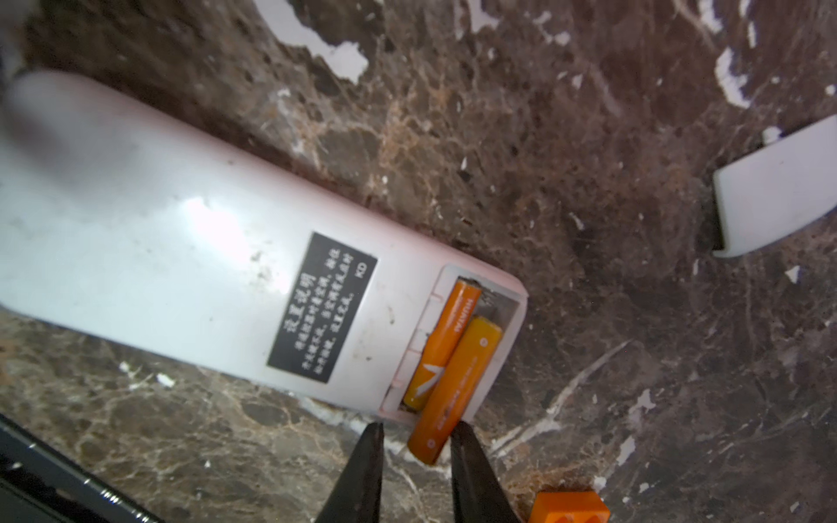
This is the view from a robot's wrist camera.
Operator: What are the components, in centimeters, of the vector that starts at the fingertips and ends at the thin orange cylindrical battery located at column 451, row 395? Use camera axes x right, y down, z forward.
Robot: (1.2, -1.6, -0.8)
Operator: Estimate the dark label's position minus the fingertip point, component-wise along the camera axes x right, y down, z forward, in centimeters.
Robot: (-1.9, -5.0, -1.9)
